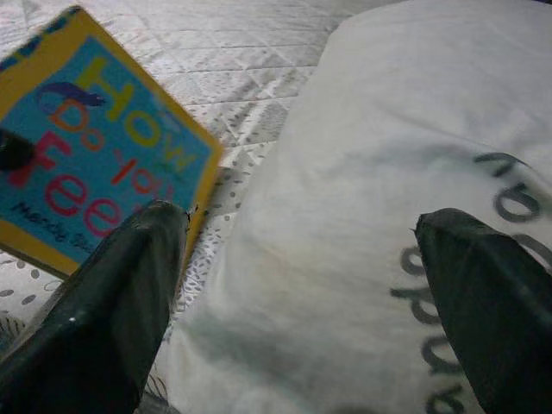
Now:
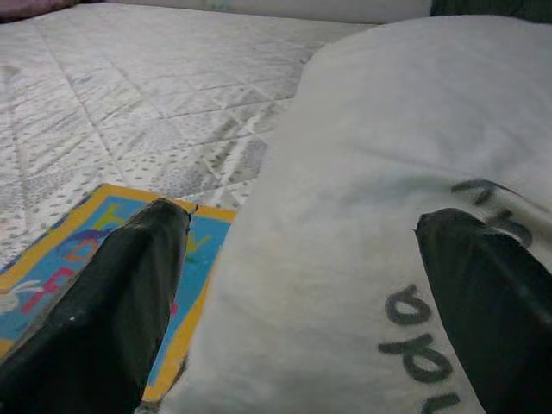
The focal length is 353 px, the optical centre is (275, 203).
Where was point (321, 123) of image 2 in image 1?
[350, 90]
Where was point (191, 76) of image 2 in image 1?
[213, 32]
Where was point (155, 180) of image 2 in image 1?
hidden
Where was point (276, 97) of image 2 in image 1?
[297, 64]
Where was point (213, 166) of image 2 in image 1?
[231, 125]
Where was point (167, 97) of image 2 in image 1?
[189, 51]
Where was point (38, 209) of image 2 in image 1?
hidden
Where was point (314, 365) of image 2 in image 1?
[330, 302]
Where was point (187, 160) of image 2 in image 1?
[206, 117]
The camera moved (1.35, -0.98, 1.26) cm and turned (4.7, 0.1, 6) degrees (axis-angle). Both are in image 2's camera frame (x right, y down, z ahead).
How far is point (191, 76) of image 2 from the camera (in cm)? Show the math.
Match in image 1: (213, 32)
Lens distortion: small
With the camera's turn undone = (213, 32) rotated by (-4.7, -0.1, -6) degrees = (199, 73)
Parallax in x = 199 - 191 = 8 px, too small to triangulate
Depth: about 69.4 cm
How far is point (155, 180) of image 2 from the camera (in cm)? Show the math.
Match in image 1: hidden, so can't triangulate
Depth: about 39.7 cm
